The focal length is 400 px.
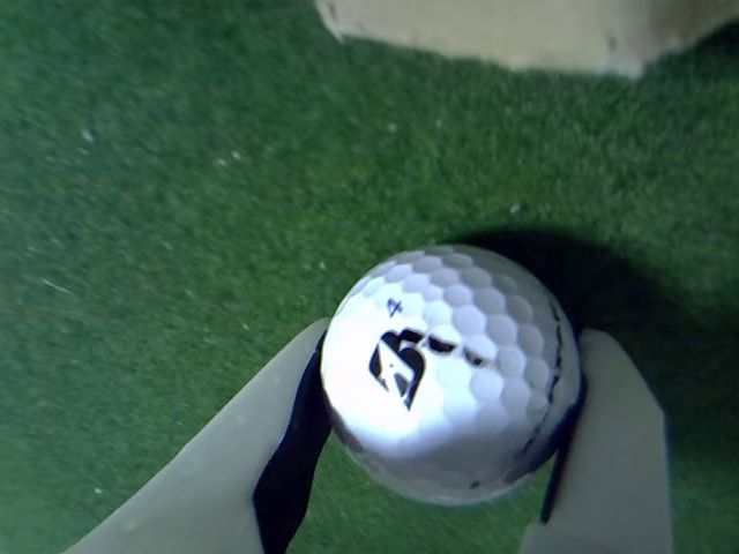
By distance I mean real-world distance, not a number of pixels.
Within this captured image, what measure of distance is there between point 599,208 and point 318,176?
7.3 centimetres

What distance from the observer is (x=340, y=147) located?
9.8 centimetres

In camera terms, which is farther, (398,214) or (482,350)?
(398,214)

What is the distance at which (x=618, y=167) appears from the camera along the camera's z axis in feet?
0.33

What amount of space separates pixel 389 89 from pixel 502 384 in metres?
0.07

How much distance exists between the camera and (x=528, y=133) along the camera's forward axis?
0.10 m

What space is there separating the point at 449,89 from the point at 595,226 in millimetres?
52

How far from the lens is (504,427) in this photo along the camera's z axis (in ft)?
0.24

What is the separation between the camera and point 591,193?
10.2 centimetres

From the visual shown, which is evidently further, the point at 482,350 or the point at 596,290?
the point at 596,290

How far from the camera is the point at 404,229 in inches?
4.16

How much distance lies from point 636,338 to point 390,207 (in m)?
0.08

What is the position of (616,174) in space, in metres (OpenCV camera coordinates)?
(0.069, -0.032, 0.100)

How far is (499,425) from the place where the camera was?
73 mm

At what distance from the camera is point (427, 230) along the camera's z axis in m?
0.11

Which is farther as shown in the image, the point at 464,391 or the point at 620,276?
the point at 620,276

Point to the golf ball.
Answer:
(450,374)

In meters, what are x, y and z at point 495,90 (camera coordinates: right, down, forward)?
(0.036, -0.049, 0.092)
